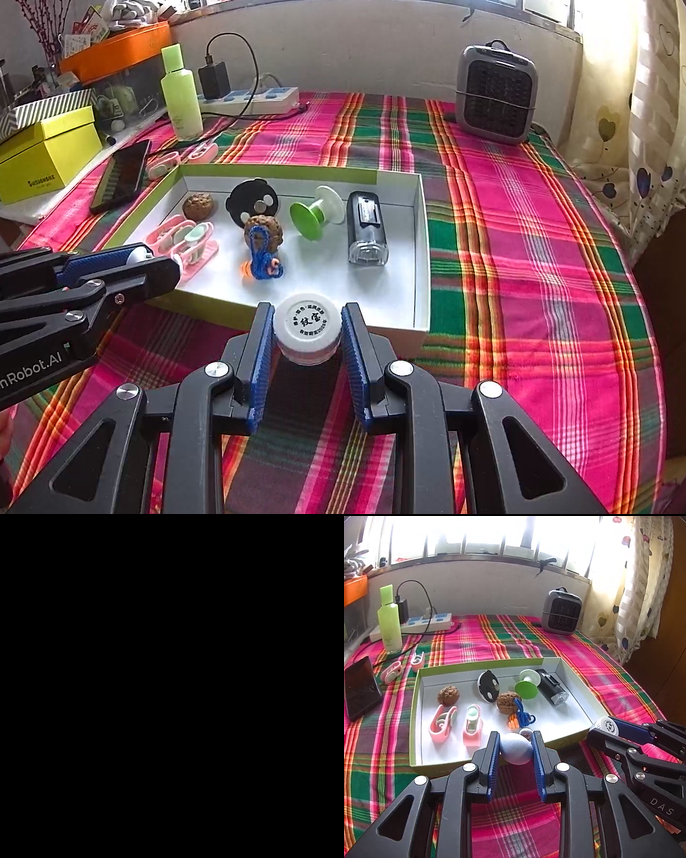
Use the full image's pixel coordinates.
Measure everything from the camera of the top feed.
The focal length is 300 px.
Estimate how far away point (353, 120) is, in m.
0.414
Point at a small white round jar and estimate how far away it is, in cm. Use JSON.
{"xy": [306, 333], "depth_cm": 10.7}
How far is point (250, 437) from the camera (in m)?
0.134
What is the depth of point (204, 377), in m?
0.074
